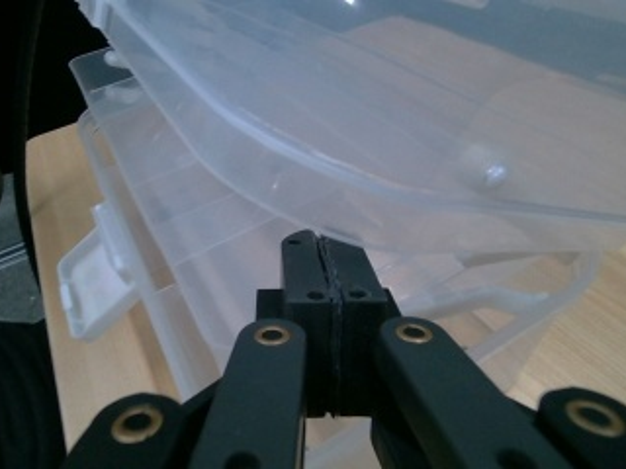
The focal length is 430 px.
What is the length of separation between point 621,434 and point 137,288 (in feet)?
0.656

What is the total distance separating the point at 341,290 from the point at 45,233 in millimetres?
390

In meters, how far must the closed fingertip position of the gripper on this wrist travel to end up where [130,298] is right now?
0.146

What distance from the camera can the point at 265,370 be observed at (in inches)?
2.41

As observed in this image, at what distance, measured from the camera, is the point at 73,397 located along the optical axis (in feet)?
0.861

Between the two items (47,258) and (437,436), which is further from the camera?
(47,258)

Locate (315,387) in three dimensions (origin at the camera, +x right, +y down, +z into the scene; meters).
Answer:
(0.000, 0.029, 0.081)

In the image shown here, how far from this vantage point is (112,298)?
225 mm

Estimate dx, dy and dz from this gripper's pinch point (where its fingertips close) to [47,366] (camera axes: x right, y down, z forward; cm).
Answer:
(-19.9, 9.2, 19.0)

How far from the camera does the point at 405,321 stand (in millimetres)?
75

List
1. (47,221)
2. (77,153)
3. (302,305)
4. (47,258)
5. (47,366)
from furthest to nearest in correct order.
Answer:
(77,153)
(47,221)
(47,258)
(47,366)
(302,305)

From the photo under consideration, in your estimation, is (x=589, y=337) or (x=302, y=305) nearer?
(x=302, y=305)

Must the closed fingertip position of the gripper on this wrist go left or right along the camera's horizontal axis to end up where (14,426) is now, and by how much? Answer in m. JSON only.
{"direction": "left", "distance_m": 0.187}

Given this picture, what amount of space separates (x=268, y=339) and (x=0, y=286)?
1439mm

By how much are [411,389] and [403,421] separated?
1.0cm

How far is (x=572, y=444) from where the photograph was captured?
5.1 centimetres

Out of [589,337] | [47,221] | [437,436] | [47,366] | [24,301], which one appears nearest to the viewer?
[437,436]

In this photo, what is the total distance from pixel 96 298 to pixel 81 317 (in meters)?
0.013

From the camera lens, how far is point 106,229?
0.228 metres

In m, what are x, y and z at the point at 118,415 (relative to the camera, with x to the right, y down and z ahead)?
(-0.025, 0.023, 0.053)

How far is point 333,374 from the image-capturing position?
0.082 m

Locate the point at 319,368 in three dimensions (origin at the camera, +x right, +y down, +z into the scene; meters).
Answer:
(0.001, 0.025, 0.081)

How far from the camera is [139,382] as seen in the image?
26.9cm

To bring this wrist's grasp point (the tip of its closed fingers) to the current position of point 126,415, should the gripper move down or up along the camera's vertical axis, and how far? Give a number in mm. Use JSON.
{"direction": "down", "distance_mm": 17}

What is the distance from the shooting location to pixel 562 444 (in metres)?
0.052

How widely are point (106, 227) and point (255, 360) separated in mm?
198

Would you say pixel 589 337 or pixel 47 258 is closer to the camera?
pixel 589 337
